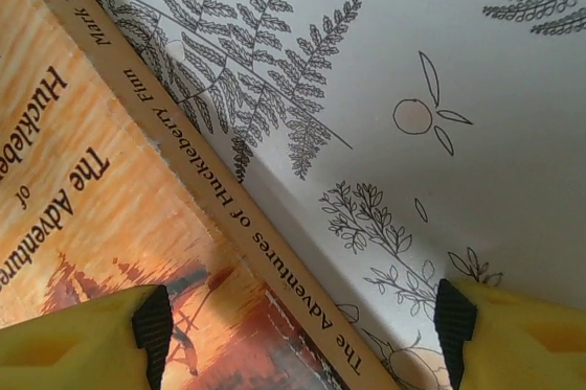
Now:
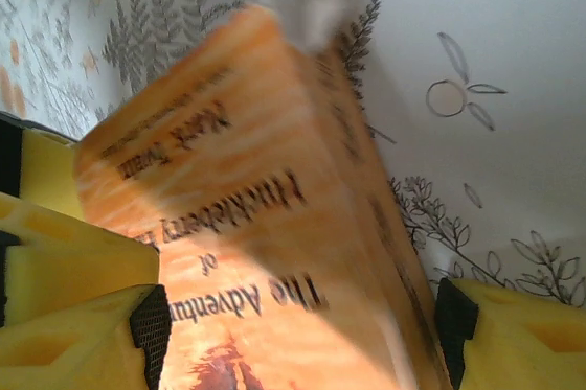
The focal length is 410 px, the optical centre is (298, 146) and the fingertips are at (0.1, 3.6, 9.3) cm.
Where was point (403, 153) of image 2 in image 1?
[359, 160]
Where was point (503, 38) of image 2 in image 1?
[480, 72]
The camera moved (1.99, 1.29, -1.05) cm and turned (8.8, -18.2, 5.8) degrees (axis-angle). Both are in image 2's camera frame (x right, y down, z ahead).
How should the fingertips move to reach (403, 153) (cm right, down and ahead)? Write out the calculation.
Same point in image 1: (359, 160)
Lens distortion: small
Corrected for the turn = (359, 160) rotated by (-8.8, 18.2, -5.8) degrees = (511, 215)
Disparity in x = 511 - 403 = 108 px
Pixels from centre = 511 - 298 = 213 px
Depth = (focal length × move right - pixels from centre × move ahead) / disparity = (410 × 1.99 - 213 × (-1.05)) / 108 = (815.9 - (-223.65)) / 108 = 1039.55 / 108 = 9.6 cm
Right of the camera = (x - centre x) × depth / focal length = (403 - 298) × 9.6 / 410 = 2.5 cm
Down from the camera = (y - centre y) × depth / focal length = (153 - 146) × 9.6 / 410 = 0.2 cm
Offset = (right, down, depth) - fingertips = (2.5, 0.2, 9.6) - (0.1, 3.6, 9.3) = (2.4, -3.4, 0.3) cm
Between the fingers? no
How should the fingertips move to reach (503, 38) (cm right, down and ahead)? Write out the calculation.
Same point in image 1: (480, 72)
Lens distortion: small
Corrected for the turn = (480, 72) rotated by (-8.8, 18.2, -5.8) degrees = (654, 98)
Disparity in x = 654 - 503 = 151 px
Pixels from centre = 654 - 298 = 356 px
Depth = (focal length × move right - pixels from centre × move ahead) / disparity = (410 × 1.99 - 356 × (-1.05)) / 151 = (815.9 - (-373.8)) / 151 = 1189.7 / 151 = 7.9 cm
Right of the camera = (x - centre x) × depth / focal length = (503 - 298) × 7.9 / 410 = 4.0 cm
Down from the camera = (y - centre y) × depth / focal length = (38 - 146) × 7.9 / 410 = -2.1 cm
Offset = (right, down, depth) - fingertips = (4.0, -2.1, 7.9) - (0.1, 3.6, 9.3) = (3.9, -5.7, -1.4) cm
Between the fingers? no
